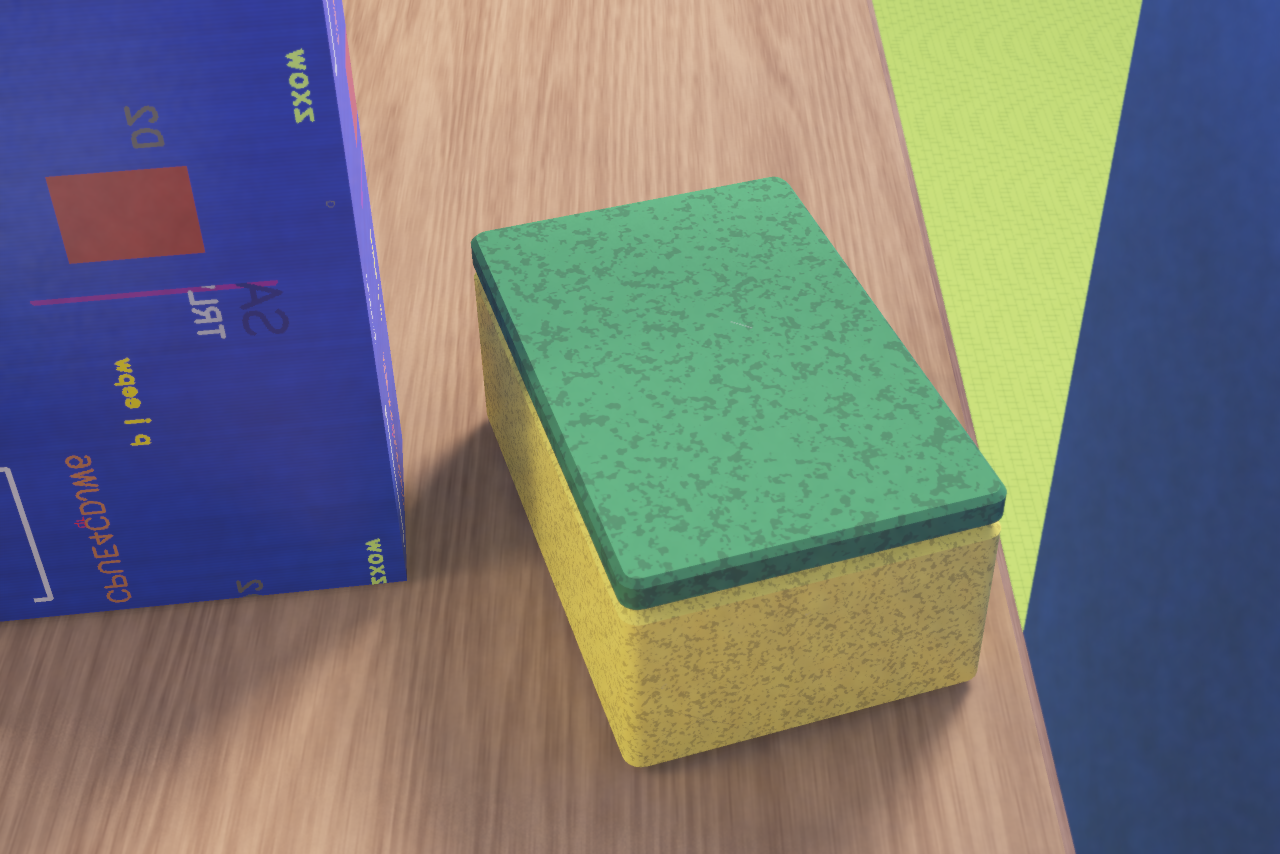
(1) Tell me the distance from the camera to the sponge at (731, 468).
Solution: ~0.247 m
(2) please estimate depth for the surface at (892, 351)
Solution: ~0.267 m
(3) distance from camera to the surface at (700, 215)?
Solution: ~0.296 m
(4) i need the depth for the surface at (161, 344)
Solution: ~0.250 m
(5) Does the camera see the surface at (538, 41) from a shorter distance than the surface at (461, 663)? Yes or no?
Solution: no
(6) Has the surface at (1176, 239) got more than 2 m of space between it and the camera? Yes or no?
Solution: no
